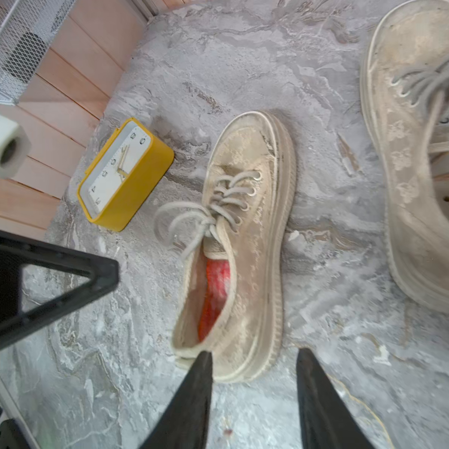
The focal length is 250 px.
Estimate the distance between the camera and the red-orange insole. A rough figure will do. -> around 21 cm
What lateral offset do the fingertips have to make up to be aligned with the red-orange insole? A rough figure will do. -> left by 3 cm
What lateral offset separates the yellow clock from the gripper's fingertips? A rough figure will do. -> left by 19 cm
